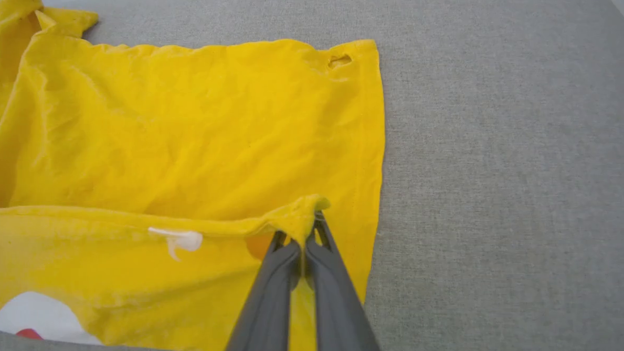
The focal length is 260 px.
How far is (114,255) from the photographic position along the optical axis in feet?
0.414

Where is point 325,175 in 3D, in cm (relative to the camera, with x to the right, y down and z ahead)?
(0.9, 0.0, 17.4)

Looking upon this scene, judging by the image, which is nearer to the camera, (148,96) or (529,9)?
(148,96)

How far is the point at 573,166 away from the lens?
17.4 centimetres

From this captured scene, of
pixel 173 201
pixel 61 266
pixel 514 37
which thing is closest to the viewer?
pixel 61 266

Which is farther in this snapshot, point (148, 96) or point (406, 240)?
point (148, 96)

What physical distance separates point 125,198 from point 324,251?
0.560ft

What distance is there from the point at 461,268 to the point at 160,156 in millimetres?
215

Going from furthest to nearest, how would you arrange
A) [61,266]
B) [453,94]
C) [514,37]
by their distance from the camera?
[514,37], [453,94], [61,266]

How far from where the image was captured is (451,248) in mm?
158

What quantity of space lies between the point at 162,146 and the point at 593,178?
0.304 metres

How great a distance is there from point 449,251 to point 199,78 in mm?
228

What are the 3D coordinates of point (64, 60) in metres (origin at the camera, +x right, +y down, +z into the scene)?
(-0.231, -0.108, 0.226)

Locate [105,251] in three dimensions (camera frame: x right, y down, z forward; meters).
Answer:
(-0.106, 0.039, 0.126)

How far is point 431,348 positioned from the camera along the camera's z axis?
14.3 centimetres

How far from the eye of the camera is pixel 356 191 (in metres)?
0.170

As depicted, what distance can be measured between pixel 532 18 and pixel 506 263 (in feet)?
0.782

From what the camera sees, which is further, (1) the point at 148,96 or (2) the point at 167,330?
(1) the point at 148,96

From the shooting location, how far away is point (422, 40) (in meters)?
0.229

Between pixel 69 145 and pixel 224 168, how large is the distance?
0.131 metres

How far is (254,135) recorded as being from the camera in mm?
189

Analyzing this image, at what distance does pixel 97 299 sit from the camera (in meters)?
0.128

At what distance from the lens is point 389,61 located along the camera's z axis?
0.218 m
